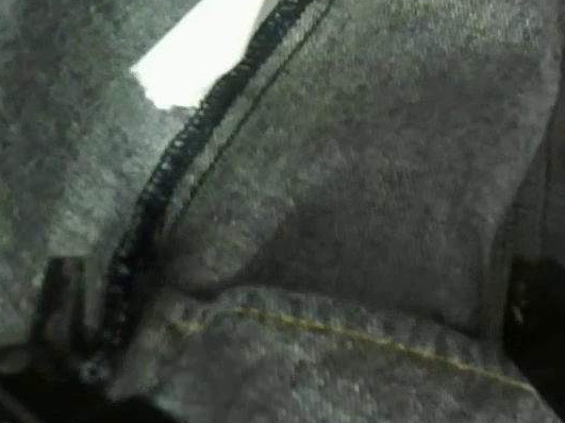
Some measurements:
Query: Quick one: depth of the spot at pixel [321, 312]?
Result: 0.141 m
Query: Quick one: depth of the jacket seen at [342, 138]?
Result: 0.180 m
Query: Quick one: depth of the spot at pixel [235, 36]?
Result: 0.185 m
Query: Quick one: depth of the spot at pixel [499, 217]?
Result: 0.188 m
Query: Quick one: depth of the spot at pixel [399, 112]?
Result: 0.187 m
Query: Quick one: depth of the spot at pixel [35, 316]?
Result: 0.127 m
